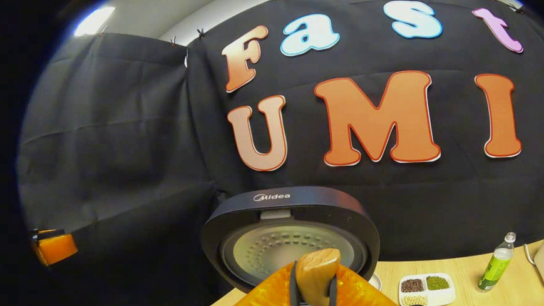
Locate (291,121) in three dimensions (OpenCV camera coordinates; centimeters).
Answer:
(6.7, -13.0, 70.7)

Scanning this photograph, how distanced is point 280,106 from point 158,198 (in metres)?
0.662

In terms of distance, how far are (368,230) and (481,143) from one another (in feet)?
1.795

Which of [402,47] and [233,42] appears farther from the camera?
[233,42]

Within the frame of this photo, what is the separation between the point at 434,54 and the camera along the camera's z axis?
39.3 centimetres

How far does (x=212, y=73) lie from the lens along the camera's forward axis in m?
0.957

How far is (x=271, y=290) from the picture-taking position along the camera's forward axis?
0.294ft

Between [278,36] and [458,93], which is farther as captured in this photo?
[278,36]

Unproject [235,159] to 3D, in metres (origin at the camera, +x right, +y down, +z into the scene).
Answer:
(-0.181, 0.032, 0.968)

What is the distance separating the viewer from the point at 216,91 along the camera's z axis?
0.954 m

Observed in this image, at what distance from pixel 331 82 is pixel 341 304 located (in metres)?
0.655

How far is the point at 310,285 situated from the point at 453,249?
0.700 meters

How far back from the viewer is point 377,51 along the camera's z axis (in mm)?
502

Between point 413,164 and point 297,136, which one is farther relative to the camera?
point 297,136

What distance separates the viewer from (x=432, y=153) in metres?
0.439

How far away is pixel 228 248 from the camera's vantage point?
0.742ft

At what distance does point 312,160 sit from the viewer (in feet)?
2.232

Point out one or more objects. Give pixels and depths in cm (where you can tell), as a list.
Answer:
- green bottle (495, 263)
- wooden spoon (318, 266): 9.8 cm
- white tray (426, 291): 27.2 cm
